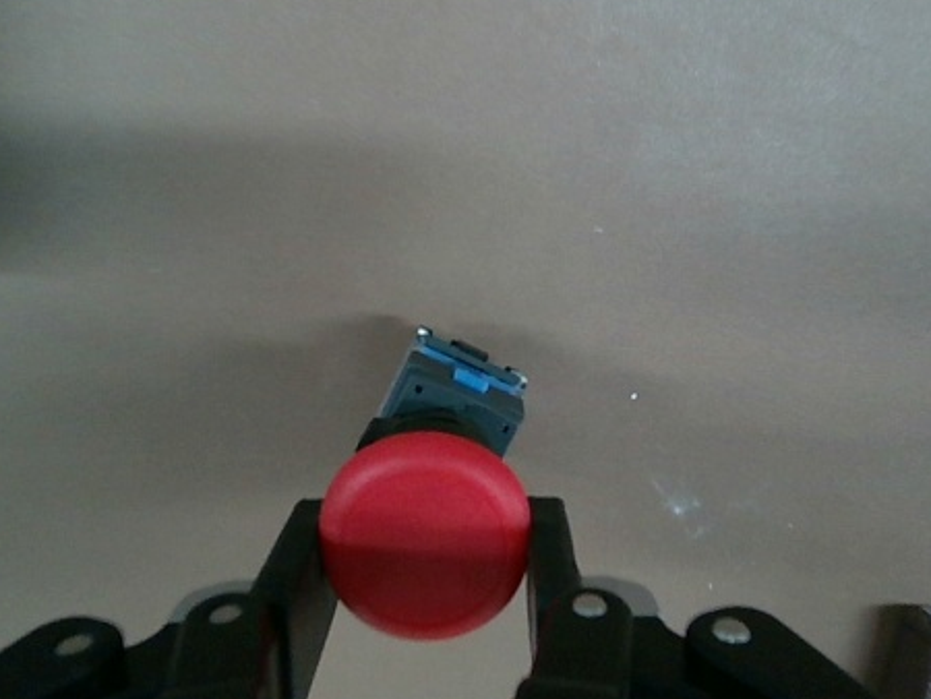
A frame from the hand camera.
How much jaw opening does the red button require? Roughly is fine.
Just about 4 cm.
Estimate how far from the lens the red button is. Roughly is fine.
About 14 cm.
